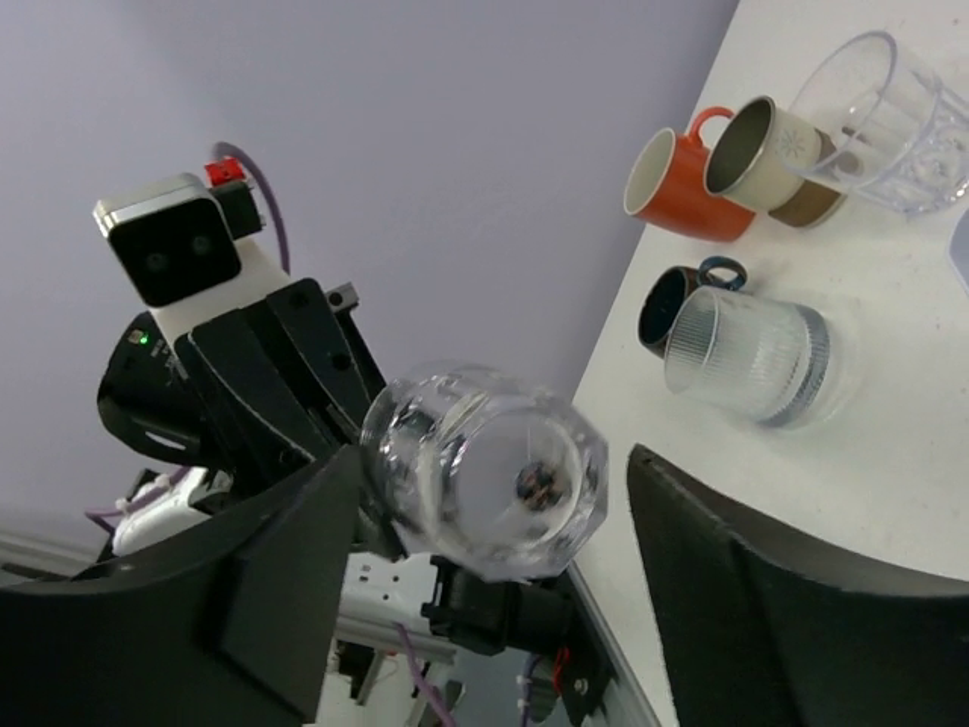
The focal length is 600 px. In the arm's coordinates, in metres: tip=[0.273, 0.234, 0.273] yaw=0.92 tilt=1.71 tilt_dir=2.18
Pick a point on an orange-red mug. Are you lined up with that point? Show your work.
Orange-red mug: pixel (663, 196)
Going straight down, the gripper lands at: (491, 444)
Gap right in the image ≈ 0.024 m
Gap up in the image ≈ 0.408 m
Image right, in the arm's axes = (cos(yaw), sin(yaw)) = (cos(0.92), sin(0.92)) = (0.606, 0.796)
Image up, in the arm's axes = (-sin(yaw), cos(yaw)) = (-0.796, 0.606)
Move = gap right × image right + gap up × image up = 0.024 × (0.606, 0.796) + 0.408 × (-0.796, 0.606) = (-0.310, 0.266) m
Goal = tip + move = (0.273, 0.234) + (-0.310, 0.266) = (-0.037, 0.500) m
Length of the move = √((-0.310)² + 0.266²) = 0.408 m
Lined up (within 0.02 m)? 0.408 ≥ 0.02, so no
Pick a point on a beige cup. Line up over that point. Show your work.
Beige cup: pixel (765, 140)
Going straight down, the gripper lands at: (491, 444)
Gap right in the image ≈ 0.097 m
Gap up in the image ≈ 0.315 m
Image right, in the arm's axes = (cos(yaw), sin(yaw)) = (cos(0.92), sin(0.92)) = (0.606, 0.796)
Image up, in the arm's axes = (-sin(yaw), cos(yaw)) = (-0.796, 0.606)
Move = gap right × image right + gap up × image up = 0.097 × (0.606, 0.796) + 0.315 × (-0.796, 0.606) = (-0.192, 0.268) m
Goal = tip + move = (0.273, 0.234) + (-0.192, 0.268) = (0.081, 0.502) m
Length of the move = √((-0.192)² + 0.268²) = 0.330 m
Already lined up (within 0.02 m)? 0.330 ≥ 0.02, so no
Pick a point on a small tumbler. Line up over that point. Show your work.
Small tumbler: pixel (745, 355)
Going straight down, the gripper lands at: (491, 444)
Gap right in the image ≈ -0.020 m, ignoring height (the point only appears right of the landing spot because of the viewpoint)
Gap up in the image ≈ 0.220 m
Image right, in the arm's axes = (cos(yaw), sin(yaw)) = (cos(0.92), sin(0.92)) = (0.606, 0.796)
Image up, in the arm's axes = (-sin(yaw), cos(yaw)) = (-0.796, 0.606)
Move = gap right × image right + gap up × image up = -0.020 × (0.606, 0.796) + 0.220 × (-0.796, 0.606) = (-0.187, 0.117) m
Goal = tip + move = (0.273, 0.234) + (-0.187, 0.117) = (0.086, 0.351) m
Length of the move = √((-0.187)² + 0.117²) = 0.221 m
Already lined up (within 0.02 m)? 0.221 ≥ 0.02, so no
